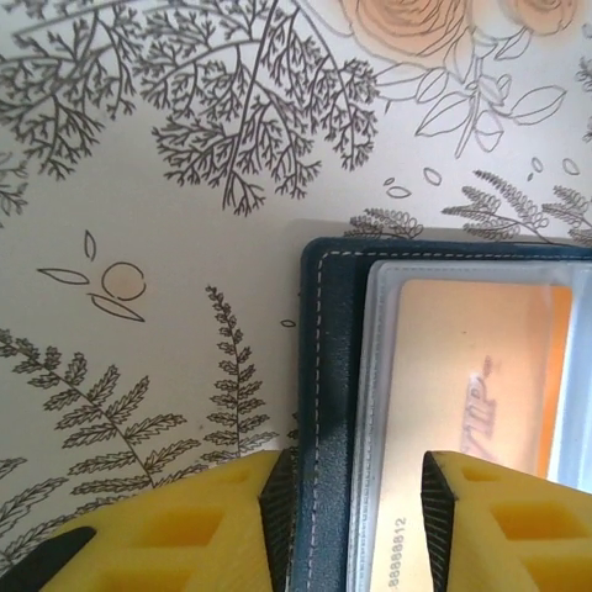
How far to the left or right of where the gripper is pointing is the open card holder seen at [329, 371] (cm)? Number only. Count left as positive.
0.6
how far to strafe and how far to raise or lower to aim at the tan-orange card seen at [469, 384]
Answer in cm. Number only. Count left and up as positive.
[-2.7, 0.3]
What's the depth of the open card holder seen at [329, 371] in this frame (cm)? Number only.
10.2
